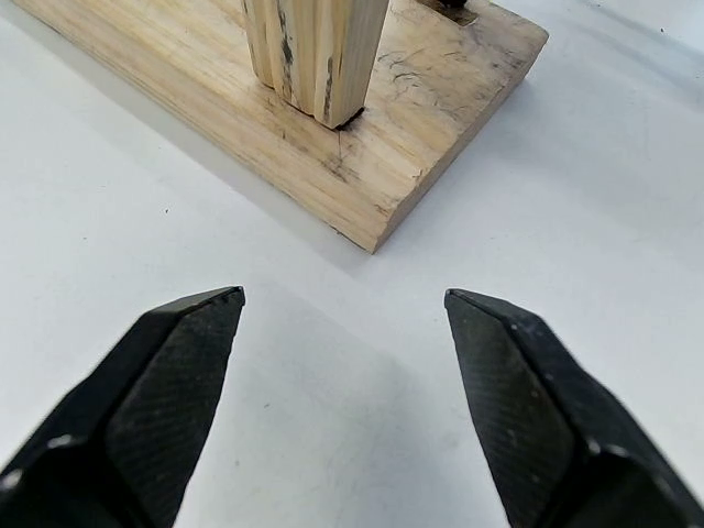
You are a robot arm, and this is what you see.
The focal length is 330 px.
Question: How distant is pixel (95, 224) from pixel (299, 83) in mm? Leave out the unit.
Answer: 85

Question: quick q: pixel (207, 90) farther from cam than pixel (62, 77)? Write 1 for yes and 0 for no.
Answer: 0

Question: Next: pixel (299, 83) or pixel (498, 306), which is closer to the camera?
Answer: pixel (498, 306)

Question: What's the camera's distance to pixel (517, 254) in mm? Leave out the unit.
Answer: 132

